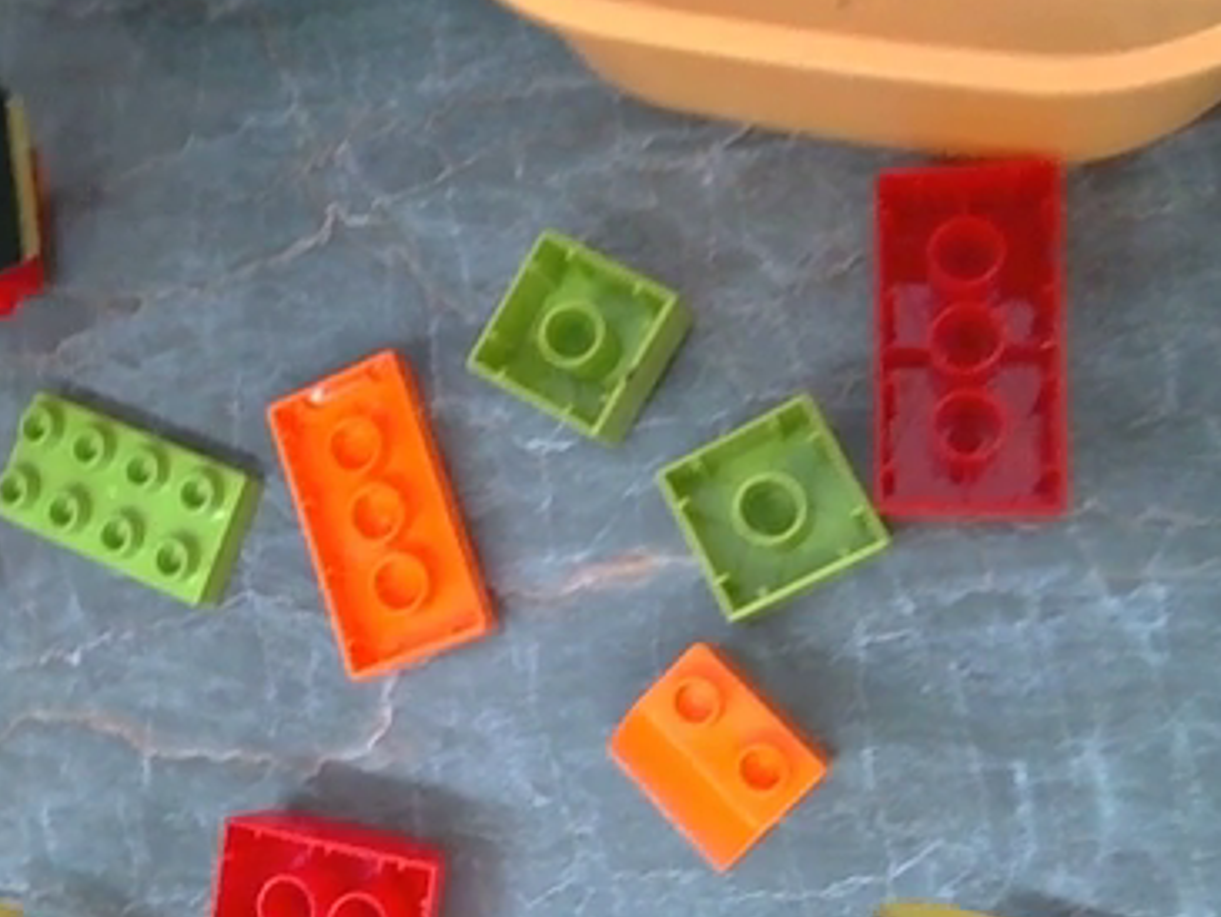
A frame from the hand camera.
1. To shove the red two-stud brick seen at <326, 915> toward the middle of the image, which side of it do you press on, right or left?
left
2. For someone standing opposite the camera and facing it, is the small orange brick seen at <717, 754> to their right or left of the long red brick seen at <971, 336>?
right
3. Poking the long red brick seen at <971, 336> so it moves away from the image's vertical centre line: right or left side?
left
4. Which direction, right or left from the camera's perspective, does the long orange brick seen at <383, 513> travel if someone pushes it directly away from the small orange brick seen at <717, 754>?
left
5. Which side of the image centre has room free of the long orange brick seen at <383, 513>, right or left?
right
